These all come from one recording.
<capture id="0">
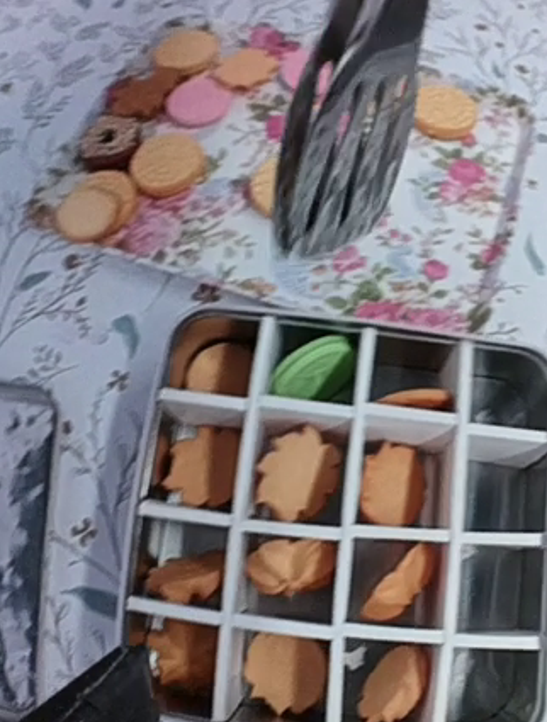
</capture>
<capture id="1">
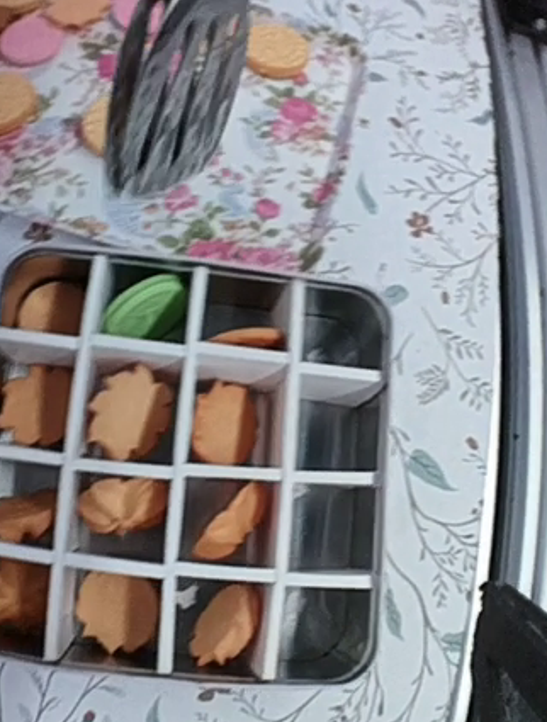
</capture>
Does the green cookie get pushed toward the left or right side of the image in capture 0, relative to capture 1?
right
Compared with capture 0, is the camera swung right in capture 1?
yes
